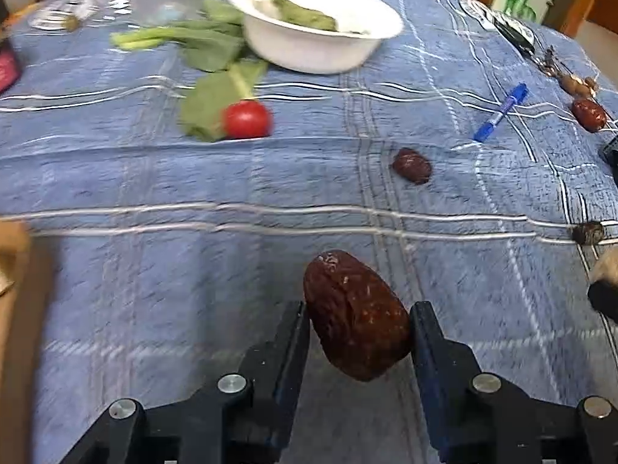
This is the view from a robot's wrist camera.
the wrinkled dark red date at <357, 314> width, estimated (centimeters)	2.8
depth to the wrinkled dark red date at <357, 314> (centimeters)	10.9
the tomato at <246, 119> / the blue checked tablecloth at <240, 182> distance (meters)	0.041
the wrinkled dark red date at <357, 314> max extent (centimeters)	4.4
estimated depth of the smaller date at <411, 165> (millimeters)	239
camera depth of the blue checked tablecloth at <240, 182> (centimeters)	22.0
